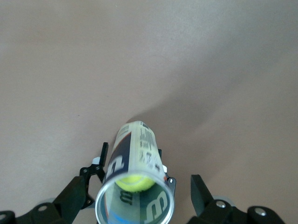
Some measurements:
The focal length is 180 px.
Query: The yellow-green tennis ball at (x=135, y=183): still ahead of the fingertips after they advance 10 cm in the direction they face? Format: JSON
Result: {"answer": false}
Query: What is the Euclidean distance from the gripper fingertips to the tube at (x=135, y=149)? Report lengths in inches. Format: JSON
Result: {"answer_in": 2.9}
